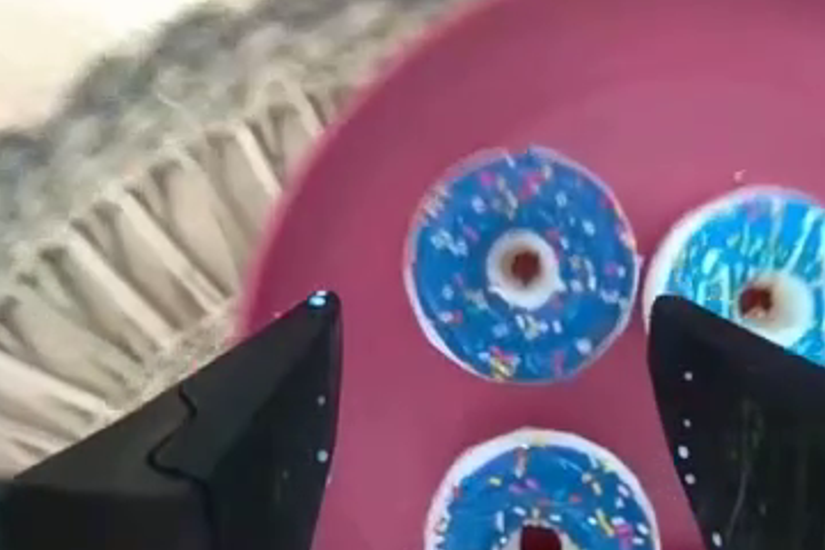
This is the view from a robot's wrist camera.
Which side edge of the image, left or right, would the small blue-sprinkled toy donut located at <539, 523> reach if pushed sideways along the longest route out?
Left
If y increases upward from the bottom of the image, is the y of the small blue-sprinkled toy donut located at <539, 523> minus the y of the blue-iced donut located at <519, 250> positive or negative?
Negative
